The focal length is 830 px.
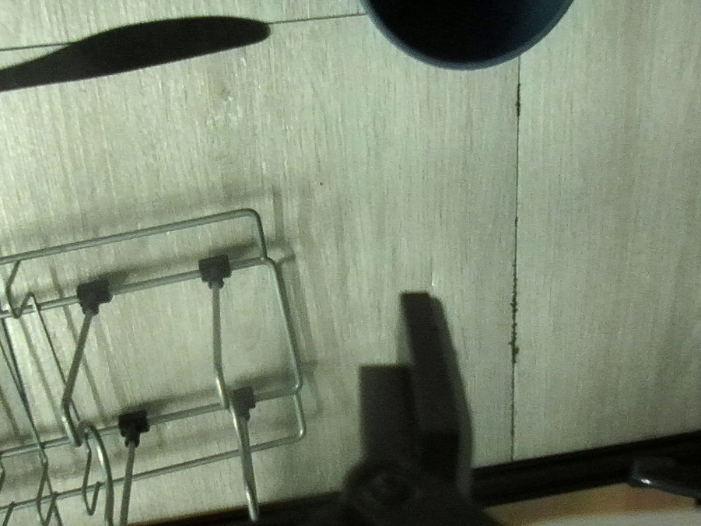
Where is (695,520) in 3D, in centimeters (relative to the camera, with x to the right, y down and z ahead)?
(3.4, 2.5, 8.1)

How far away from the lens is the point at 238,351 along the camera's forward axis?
20.05 inches

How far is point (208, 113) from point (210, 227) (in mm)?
64

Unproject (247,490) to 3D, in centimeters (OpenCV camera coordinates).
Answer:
(-6.7, 14.8, 53.4)

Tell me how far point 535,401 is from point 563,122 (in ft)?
0.623

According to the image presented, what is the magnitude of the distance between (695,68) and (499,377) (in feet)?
0.723

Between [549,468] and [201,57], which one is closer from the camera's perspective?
[201,57]

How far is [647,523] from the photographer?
0.266 feet

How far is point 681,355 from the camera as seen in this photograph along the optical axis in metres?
0.572

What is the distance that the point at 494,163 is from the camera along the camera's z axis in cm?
49.2

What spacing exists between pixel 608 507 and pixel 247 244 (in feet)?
1.089

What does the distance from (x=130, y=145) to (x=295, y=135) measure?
8.8 cm

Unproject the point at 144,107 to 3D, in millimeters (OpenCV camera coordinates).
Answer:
(-108, -81, 446)

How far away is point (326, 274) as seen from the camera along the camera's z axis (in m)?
0.500

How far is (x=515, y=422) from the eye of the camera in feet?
1.860

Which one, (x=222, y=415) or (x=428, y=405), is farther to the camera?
(x=222, y=415)

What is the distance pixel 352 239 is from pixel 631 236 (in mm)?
178

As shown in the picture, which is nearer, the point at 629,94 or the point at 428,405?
the point at 428,405

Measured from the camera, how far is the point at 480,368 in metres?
0.546

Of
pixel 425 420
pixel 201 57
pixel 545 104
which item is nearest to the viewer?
pixel 425 420

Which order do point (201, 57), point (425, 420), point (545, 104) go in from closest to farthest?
point (425, 420)
point (201, 57)
point (545, 104)

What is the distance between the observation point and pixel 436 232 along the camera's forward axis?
19.78 inches

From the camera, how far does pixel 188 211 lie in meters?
0.471
